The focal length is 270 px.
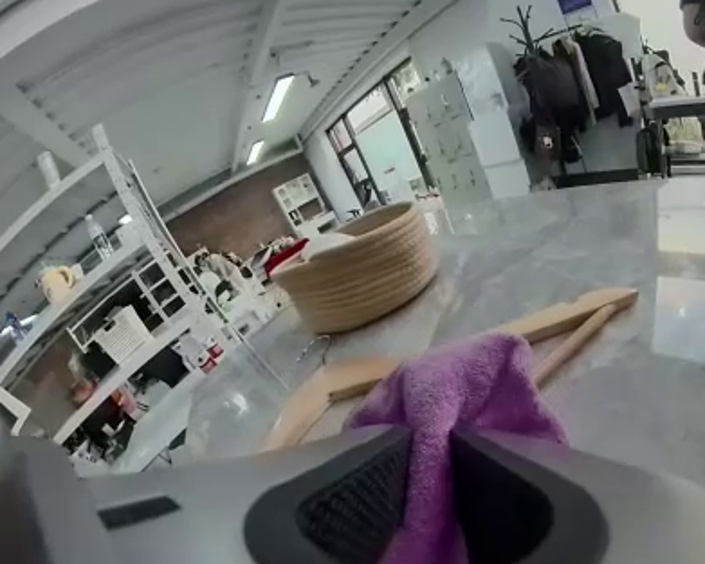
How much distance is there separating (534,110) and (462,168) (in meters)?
1.215

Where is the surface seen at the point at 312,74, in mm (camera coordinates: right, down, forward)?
(-715, -2914, 3480)

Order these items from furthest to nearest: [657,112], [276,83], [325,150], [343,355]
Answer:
[325,150], [276,83], [657,112], [343,355]

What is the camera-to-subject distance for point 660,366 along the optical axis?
0.083 metres

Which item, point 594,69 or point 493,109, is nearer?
point 594,69

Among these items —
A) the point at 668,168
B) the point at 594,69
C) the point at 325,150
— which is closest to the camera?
the point at 668,168

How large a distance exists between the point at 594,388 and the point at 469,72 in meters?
3.137

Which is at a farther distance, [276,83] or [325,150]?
[325,150]

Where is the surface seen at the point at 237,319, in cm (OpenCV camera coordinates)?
(-84.9, 26.7, 201.6)

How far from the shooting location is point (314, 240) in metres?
0.394

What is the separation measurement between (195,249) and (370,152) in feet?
12.126

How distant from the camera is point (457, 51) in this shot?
2408 millimetres

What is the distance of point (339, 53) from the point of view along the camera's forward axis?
3143 mm

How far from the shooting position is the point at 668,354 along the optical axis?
8.4cm

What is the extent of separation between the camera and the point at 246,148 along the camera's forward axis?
15.829 ft

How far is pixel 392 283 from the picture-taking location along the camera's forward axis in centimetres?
27.7

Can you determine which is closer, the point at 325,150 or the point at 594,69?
the point at 594,69

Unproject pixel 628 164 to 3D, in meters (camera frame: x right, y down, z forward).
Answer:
(2.367, -1.132, 1.521)

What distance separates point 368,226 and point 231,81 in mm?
3616

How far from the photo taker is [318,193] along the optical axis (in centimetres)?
533.5

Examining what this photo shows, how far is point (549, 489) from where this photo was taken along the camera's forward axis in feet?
0.148

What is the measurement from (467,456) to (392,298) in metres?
0.209

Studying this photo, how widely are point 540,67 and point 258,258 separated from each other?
12.858ft
